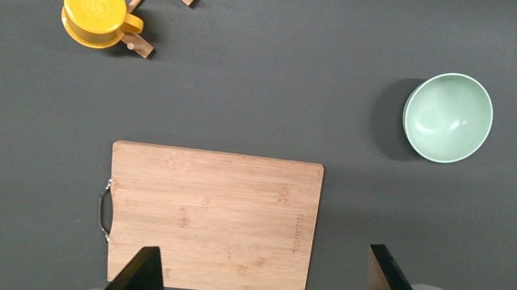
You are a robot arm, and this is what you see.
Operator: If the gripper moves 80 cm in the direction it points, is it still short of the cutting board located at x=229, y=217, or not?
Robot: Nope
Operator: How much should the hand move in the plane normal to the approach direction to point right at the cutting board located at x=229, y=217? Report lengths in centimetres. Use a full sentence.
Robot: Aligning the claw with the cutting board located at x=229, y=217 in the tool frame takes 8.6 cm to the left and 10.9 cm down.
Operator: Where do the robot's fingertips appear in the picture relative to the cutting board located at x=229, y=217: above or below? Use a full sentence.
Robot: In the picture, the robot's fingertips are below the cutting board located at x=229, y=217.
